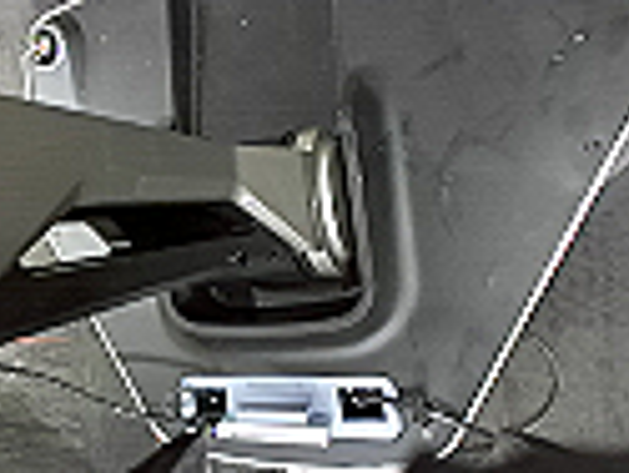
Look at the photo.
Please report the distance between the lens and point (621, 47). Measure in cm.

I'd say 34.7 cm.

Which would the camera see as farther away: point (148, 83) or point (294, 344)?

It would be point (148, 83).

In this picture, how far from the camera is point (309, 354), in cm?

I'd say 41.6 cm.

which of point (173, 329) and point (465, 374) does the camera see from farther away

It's point (173, 329).

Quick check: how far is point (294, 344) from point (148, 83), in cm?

approx 33.2 cm

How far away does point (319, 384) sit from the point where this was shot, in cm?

Estimated at 40.9 cm.

